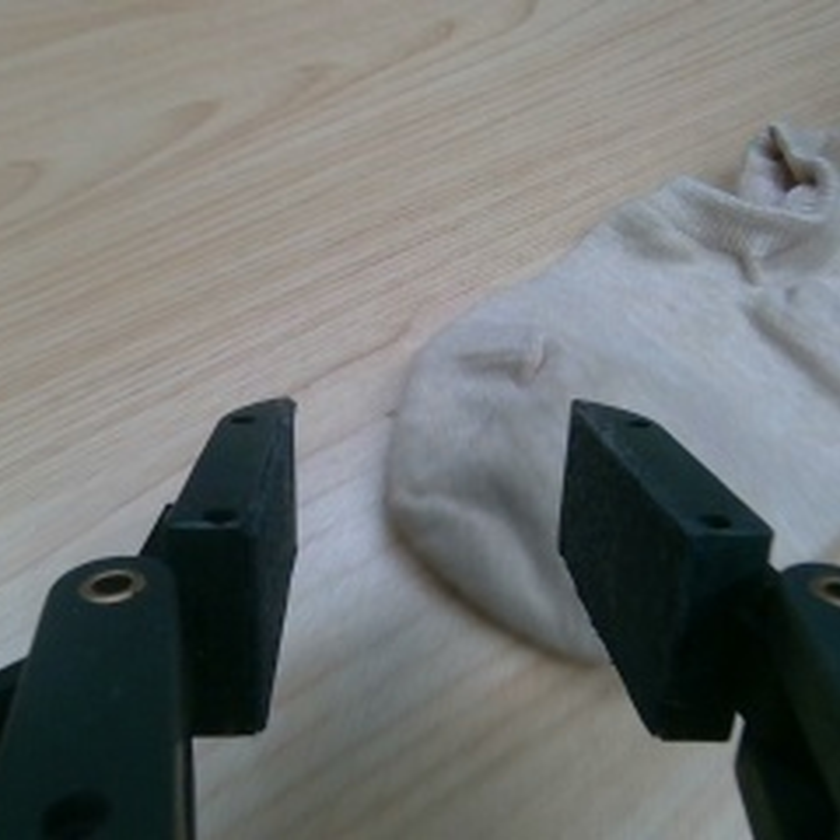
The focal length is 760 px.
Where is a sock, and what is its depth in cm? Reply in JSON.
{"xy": [785, 316], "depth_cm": 17.2}
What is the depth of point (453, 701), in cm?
12.3
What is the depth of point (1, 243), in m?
0.18
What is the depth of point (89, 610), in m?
0.07
